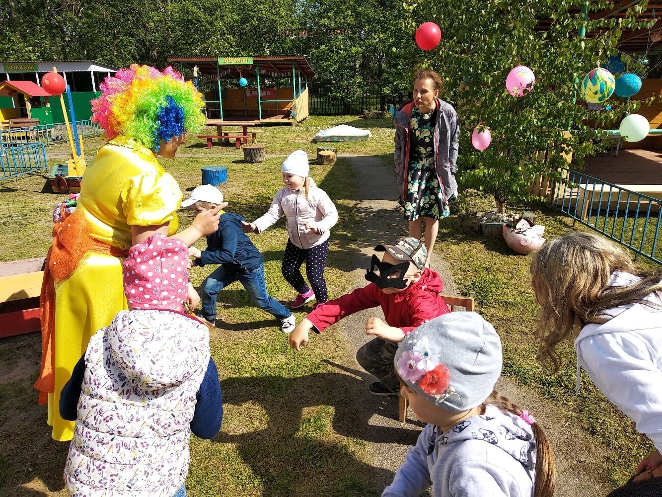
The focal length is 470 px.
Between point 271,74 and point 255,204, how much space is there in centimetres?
2220

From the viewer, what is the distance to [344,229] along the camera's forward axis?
743 cm

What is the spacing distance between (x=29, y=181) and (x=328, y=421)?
37.9 feet

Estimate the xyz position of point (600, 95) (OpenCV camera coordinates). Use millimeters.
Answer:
(3186, -1804, 5500)

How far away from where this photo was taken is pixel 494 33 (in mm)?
5883

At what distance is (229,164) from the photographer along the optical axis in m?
13.3

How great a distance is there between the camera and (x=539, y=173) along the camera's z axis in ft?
20.8

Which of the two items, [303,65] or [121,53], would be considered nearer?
[303,65]

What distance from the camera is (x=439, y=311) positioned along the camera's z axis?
2803 millimetres

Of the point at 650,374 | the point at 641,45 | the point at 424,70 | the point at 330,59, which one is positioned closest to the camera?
the point at 650,374

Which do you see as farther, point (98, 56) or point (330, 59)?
point (98, 56)

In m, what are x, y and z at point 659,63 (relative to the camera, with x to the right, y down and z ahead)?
(7.90, -4.45, 11.20)

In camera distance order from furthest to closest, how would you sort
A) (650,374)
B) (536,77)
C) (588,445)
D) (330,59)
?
(330,59)
(536,77)
(588,445)
(650,374)

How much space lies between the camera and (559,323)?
1.91 meters

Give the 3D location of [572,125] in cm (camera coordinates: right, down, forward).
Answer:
(329, -167, 634)

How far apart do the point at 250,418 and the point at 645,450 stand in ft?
8.44

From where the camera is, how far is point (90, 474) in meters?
1.76

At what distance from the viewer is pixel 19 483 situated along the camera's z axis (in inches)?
110

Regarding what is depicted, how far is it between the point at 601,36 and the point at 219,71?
20773mm

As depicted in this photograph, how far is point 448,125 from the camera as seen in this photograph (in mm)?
5078

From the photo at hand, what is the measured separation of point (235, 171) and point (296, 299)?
26.5ft

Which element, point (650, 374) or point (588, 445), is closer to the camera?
point (650, 374)

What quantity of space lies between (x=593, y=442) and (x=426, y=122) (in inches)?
138
